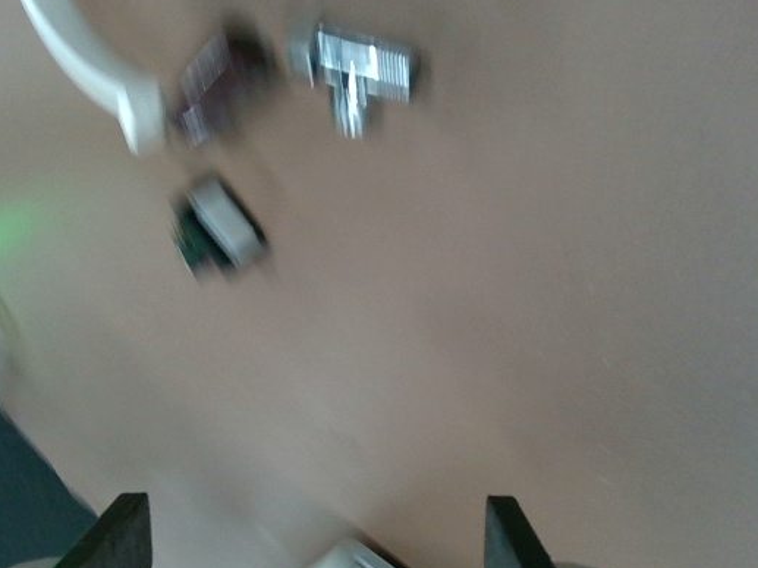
Input: Suppose the metal T-piece at x=352, y=69 stays put and the brown block at x=220, y=74 is blown away from it. Would the brown block at x=220, y=74 drift to the right in the photo?
Output: no
Input: Viewing this image upside down (turned, not mirrored), which side of the metal T-piece at x=352, y=69 is the brown block at x=220, y=74 on, left or right?
Output: right
